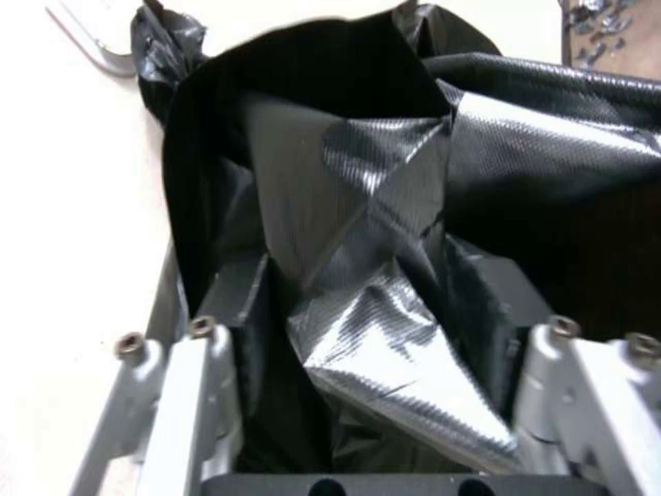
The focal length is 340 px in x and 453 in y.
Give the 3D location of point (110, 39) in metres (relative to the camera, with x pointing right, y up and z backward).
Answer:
(-0.142, 0.102, -0.216)

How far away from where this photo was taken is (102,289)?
0.195 m

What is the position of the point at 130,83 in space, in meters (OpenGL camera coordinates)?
(-0.133, 0.084, -0.223)

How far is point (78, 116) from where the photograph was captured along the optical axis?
20.1 centimetres

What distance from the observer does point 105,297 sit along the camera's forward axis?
195 millimetres

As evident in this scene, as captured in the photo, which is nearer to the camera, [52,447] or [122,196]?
[52,447]

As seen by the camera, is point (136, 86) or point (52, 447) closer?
point (52, 447)

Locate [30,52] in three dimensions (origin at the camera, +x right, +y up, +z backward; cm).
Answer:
(-17.1, 8.5, -19.2)

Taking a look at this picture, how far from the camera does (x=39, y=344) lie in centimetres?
17.3

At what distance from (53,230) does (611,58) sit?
148.3 centimetres

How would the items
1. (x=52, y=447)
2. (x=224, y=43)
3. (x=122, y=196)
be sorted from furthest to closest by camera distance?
(x=224, y=43) > (x=122, y=196) > (x=52, y=447)

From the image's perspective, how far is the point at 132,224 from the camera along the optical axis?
211 millimetres

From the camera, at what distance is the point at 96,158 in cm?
20.4

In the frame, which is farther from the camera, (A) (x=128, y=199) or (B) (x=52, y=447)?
(A) (x=128, y=199)

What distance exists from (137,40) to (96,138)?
5.3 centimetres

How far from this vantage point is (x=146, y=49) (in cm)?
20.9

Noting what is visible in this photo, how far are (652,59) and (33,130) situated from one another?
1390mm

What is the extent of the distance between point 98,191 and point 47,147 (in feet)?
0.096

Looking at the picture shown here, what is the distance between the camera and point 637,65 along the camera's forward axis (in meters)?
0.988

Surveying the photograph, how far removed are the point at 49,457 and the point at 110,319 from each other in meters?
0.056

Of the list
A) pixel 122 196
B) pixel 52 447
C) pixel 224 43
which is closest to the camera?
pixel 52 447

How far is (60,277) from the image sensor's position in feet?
0.602
